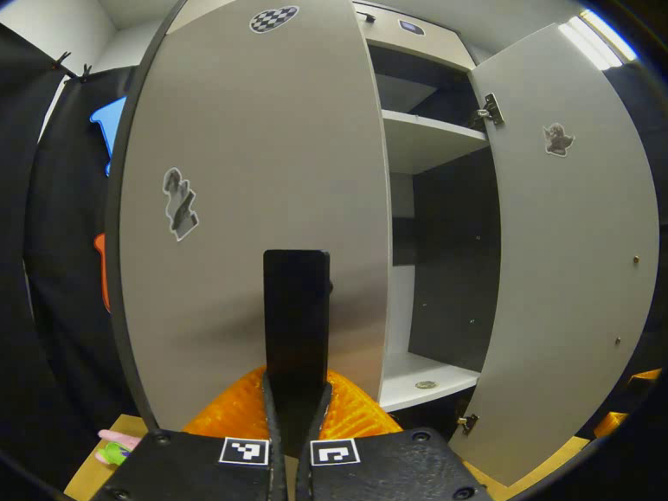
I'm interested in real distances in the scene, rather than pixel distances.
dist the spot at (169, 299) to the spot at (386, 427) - 166 mm.
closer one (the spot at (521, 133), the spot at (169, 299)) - The spot at (169, 299).
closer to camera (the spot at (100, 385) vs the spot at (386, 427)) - The spot at (386, 427).
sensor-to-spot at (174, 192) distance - 165 mm.
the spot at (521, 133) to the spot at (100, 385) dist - 1029 mm.
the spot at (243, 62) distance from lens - 161 mm.
